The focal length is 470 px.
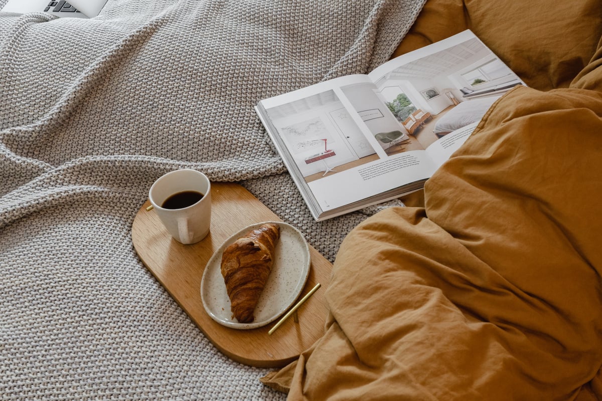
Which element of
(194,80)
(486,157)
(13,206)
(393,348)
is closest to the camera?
(393,348)

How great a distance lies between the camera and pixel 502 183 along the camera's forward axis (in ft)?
1.82

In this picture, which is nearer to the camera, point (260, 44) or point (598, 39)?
point (598, 39)

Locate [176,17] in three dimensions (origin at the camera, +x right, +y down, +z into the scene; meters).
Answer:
(-0.25, -0.36, 0.94)

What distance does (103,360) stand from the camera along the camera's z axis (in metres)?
0.58

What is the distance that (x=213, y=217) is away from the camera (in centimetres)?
74

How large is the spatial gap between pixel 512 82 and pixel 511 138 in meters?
0.32

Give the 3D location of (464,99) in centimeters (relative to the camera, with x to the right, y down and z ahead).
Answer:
(29, -18, 83)

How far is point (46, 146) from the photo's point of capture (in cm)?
80

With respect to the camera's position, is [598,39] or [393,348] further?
[598,39]

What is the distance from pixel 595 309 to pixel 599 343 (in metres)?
0.04

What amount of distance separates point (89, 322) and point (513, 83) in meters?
0.77

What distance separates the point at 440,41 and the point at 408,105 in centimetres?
18

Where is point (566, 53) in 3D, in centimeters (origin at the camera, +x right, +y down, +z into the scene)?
(44, -24, 78)

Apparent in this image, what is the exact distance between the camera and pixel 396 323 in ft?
1.64

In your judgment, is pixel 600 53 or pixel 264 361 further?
pixel 600 53

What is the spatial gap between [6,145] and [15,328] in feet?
1.10

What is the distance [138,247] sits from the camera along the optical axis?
71 cm

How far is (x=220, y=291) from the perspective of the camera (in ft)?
2.13

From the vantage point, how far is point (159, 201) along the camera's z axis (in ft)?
2.23

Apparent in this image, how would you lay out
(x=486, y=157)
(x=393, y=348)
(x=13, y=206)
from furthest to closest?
(x=13, y=206)
(x=486, y=157)
(x=393, y=348)

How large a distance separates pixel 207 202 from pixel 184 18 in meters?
0.47

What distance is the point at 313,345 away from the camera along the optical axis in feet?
1.87
